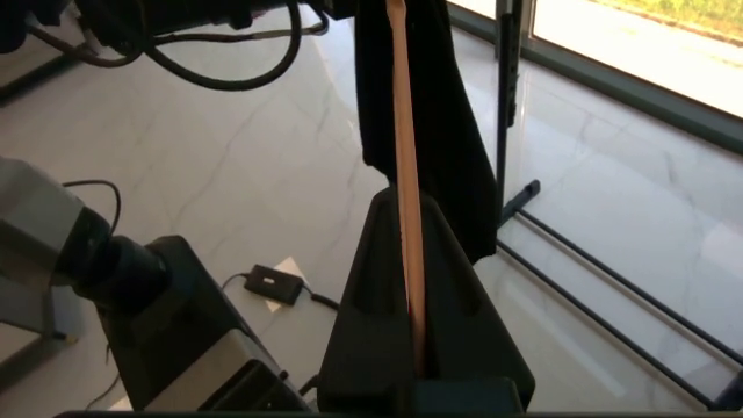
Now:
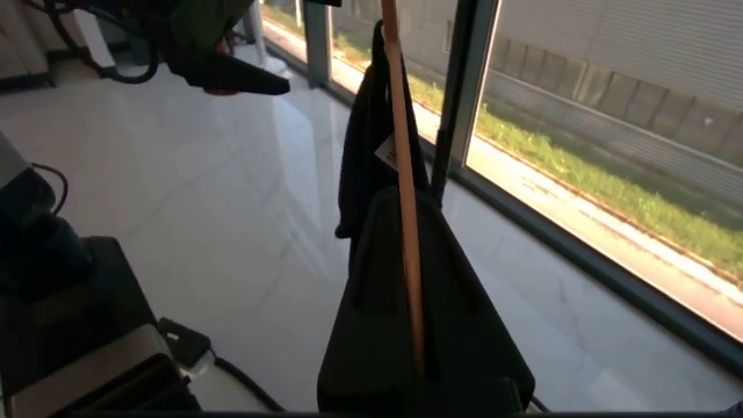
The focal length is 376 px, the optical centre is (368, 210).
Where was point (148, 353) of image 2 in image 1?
[242, 360]
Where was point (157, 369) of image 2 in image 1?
[255, 372]
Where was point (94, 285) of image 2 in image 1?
[173, 293]
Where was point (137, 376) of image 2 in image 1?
[237, 383]
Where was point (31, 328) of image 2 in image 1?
[135, 345]
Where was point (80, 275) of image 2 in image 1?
[158, 287]
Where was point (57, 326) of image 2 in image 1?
[155, 341]
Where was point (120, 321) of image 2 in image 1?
[206, 328]
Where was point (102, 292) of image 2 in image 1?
[182, 299]
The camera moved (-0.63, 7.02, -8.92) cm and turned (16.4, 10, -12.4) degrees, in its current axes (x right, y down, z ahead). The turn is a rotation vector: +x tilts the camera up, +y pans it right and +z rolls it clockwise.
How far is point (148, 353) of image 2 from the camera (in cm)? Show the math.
Same point in image 1: (242, 360)
Lens distortion: small
Corrected for the turn = (242, 360) rotated by (-16.4, -10, 12.4) degrees = (80, 478)
Parallax in y = 478 - 353 = 125 px
Pixels from centre = 478 - 210 = 268 px
Depth = (focal length * move down - pixels from centre * move ahead) / parallax = (376 * 7.02 - 268 * (-8.92)) / 125 = (2639.52 - (-2390.56)) / 125 = 5030.08 / 125 = 40.2 cm
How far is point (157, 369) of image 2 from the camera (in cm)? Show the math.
Same point in image 1: (255, 372)
Lens distortion: small
Corrected for the turn = (255, 372) rotated by (-16.4, -10, 12.4) degrees = (91, 498)
Parallax in y = 498 - 369 = 129 px
Pixels from centre = 498 - 210 = 288 px
Depth = (focal length * move down - pixels from centre * move ahead) / parallax = (376 * 7.02 - 288 * (-8.92)) / 129 = (2639.52 - (-2568.96)) / 129 = 5208.48 / 129 = 40.4 cm
